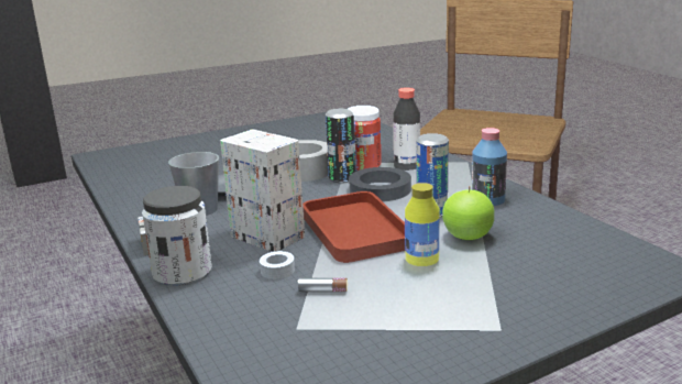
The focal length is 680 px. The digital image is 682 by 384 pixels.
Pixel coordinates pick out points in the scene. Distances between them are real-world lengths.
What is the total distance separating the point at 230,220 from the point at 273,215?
0.329 feet

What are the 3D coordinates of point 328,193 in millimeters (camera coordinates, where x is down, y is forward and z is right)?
(2, 1260, -23)

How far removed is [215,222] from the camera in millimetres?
1159

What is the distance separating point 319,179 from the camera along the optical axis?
132.5 cm

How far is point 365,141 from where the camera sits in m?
1.33

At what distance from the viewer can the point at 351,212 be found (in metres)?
1.16

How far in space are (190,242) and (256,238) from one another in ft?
0.45

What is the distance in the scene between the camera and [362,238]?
3.501 ft

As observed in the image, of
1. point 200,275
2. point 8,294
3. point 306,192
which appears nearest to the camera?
point 200,275

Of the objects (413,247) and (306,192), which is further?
(306,192)

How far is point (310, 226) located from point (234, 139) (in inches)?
7.45

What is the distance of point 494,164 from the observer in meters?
1.14

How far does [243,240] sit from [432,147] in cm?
33.2

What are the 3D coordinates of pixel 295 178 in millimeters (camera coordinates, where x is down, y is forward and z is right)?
(-20, 1042, -69)

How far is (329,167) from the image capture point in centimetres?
130.1

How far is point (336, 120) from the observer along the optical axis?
1.25 m
